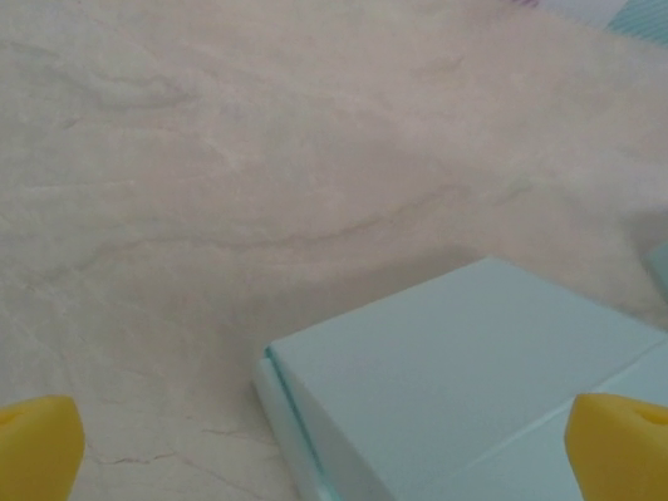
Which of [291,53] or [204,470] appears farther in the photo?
[291,53]

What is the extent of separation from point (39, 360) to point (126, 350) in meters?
0.040

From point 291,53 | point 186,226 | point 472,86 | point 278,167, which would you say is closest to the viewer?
point 186,226

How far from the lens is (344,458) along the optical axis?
0.597ft

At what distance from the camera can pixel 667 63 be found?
0.526 metres

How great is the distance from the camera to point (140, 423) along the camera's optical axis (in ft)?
0.777

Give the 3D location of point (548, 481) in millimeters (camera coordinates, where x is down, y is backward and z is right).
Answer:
(73, -158, 67)

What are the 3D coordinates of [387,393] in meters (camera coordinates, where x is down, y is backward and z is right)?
(0.055, -0.193, 0.021)

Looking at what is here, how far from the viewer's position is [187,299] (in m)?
0.272

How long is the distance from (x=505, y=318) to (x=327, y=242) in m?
0.123

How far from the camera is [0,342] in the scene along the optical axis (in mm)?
237

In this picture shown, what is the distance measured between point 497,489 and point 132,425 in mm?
169

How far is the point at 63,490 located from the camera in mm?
89

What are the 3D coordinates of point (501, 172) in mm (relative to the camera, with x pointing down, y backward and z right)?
(-60, -382, 129)

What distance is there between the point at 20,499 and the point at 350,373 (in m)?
0.142

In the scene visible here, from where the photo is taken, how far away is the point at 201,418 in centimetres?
24.5

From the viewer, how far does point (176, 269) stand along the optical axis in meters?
0.279

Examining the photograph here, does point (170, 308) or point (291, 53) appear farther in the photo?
point (291, 53)

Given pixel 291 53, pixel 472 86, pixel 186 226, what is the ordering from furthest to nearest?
pixel 472 86
pixel 291 53
pixel 186 226

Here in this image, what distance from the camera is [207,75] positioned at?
355 mm

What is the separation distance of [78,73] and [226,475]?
10.84 inches

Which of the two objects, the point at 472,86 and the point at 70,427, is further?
the point at 472,86

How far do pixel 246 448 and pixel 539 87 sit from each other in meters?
0.394
